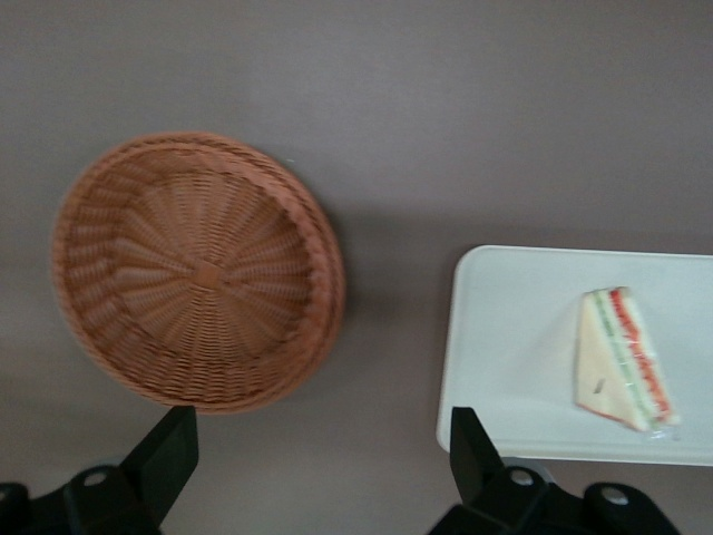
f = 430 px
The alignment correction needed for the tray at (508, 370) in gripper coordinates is 19 cm to the right and 12 cm down.
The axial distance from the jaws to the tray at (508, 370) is 33 cm.
